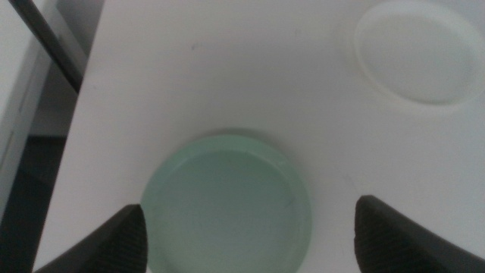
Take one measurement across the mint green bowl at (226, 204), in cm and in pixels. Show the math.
Real span ≈ 18.5 cm
Edge pixels: (142, 203), (308, 203)
Span in the image = 308 - 142 = 166 px
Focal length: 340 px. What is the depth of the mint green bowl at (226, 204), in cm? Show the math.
Depth = focal length * real span / span in the image = 340 * 18.5 / 166 = 37.9 cm
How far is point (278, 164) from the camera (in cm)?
40.1
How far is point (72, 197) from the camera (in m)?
0.39
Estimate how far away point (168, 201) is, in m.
0.38
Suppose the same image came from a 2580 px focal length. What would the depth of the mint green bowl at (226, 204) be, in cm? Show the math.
Depth = focal length * real span / span in the image = 2580 * 18.5 / 166 = 287.5 cm
